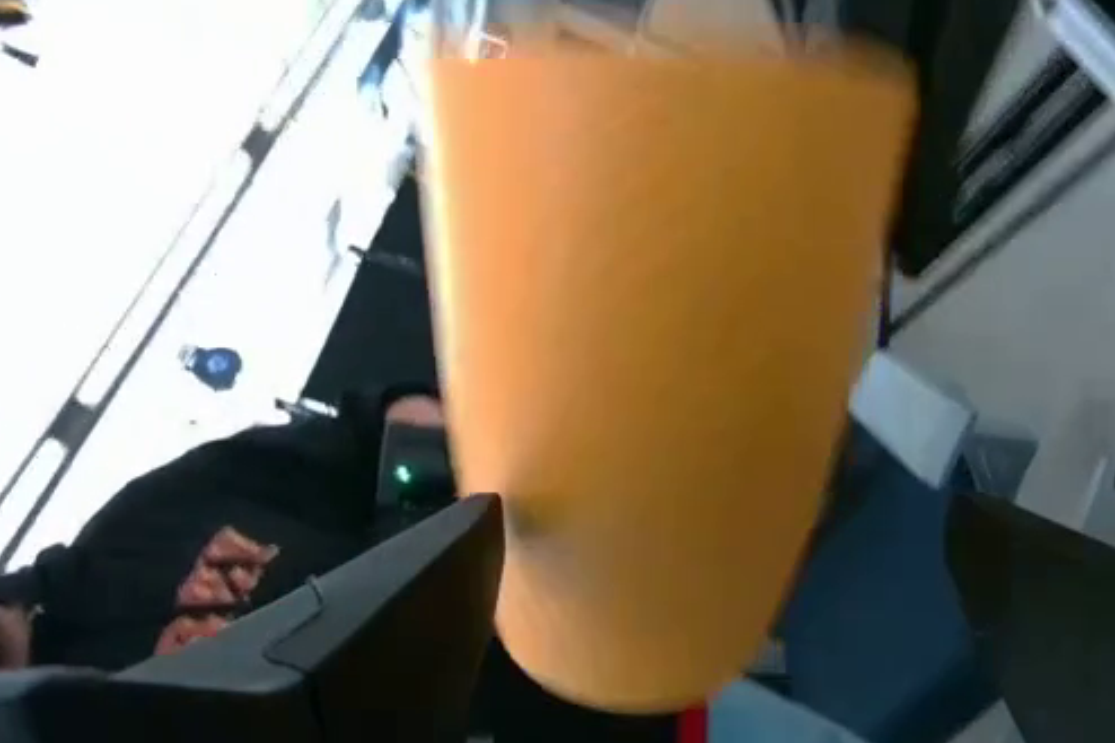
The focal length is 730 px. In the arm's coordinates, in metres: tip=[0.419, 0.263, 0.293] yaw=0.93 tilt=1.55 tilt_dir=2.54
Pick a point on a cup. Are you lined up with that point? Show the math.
Cup: at (639, 326)
Spot straight below the gripper: (721, 523)
Gap right in the image ~ 0.025 m, after correcting for the viewing angle (in raw pixels, the point is left of the landing spot)
Gap up in the image ~ -0.001 m
Image right, in the arm's axes = (cos(yaw), sin(yaw)) = (cos(0.93), sin(0.93)) = (0.598, 0.802)
Image up, in the arm's axes = (-sin(yaw), cos(yaw)) = (-0.802, 0.598)
Move = gap right * image right + gap up * image up = 0.025 * (0.598, 0.802) + (-0.001) * (-0.802, 0.598) = (0.016, 0.019) m
New position = tip + move = (0.419, 0.263) + (0.016, 0.019) = (0.435, 0.282) m
Length of the move = sqrt(0.016**2 + 0.019**2) = 0.025 m
Lined up (within 0.02 m)? 0.025 >= 0.02, so no
